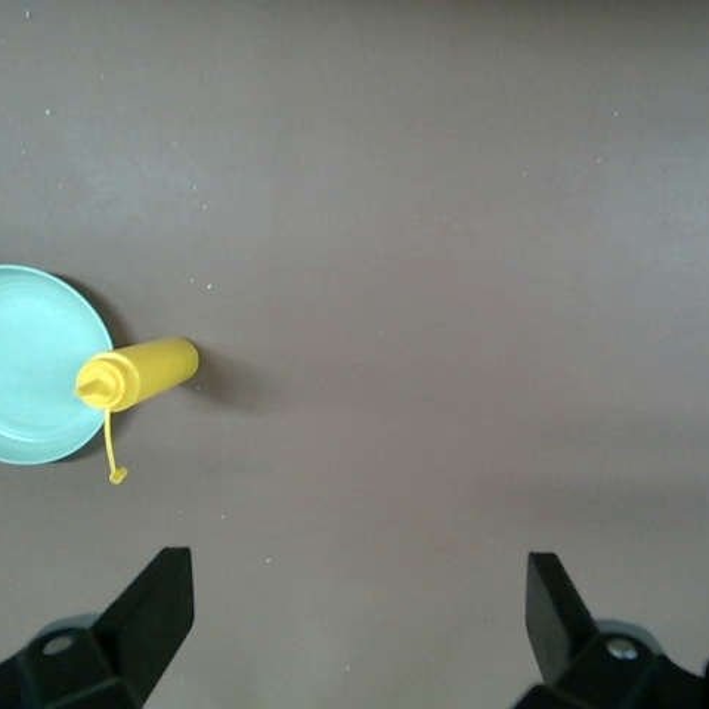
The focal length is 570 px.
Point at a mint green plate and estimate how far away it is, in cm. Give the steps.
Pixel: (12, 333)
Edge pixels: (19, 266), (19, 463)
Apparent size = 463 − 266 = 197 px
Real size ≈ 19.7 cm
Depth = focal length × real size / apparent size = 570 × 19.7 / 197 = 57.0 cm
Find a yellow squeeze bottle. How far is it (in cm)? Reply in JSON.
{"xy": [121, 377], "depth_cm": 43.2}
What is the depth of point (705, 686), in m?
0.098
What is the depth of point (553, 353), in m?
0.573
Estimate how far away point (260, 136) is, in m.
0.546
